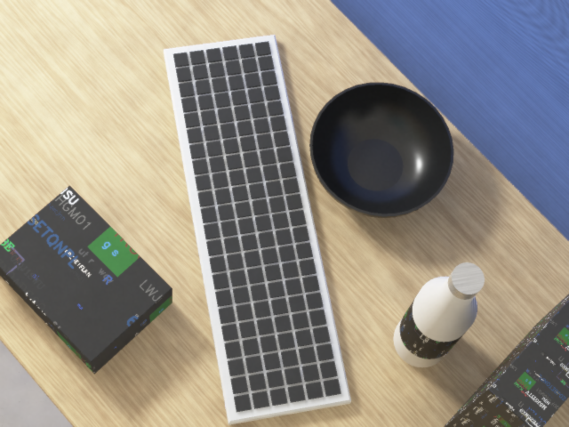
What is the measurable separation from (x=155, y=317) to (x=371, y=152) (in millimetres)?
308

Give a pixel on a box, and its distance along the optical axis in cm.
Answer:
(83, 278), 125.1 cm

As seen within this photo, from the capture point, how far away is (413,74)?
1.734m

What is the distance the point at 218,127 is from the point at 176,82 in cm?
7.3

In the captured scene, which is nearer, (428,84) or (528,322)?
(528,322)

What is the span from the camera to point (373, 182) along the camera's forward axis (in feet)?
4.489

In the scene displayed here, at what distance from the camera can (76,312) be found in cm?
123.8

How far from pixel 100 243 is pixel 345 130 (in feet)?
1.016

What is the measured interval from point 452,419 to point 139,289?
0.344 m

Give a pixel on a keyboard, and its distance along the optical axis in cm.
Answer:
(254, 231), 132.5 cm

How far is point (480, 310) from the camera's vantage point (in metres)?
1.332

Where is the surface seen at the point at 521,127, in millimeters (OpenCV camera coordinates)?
(309, -112, 1591)

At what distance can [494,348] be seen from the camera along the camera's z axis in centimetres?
131.8

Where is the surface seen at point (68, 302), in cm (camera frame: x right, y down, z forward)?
(-21.9, 9.1, 124.1)

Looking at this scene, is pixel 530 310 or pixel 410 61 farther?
pixel 410 61

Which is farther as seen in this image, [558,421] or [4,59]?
[4,59]

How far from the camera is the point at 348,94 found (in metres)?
1.357

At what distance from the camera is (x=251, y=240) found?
1.320 m

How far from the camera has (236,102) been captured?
1.374m
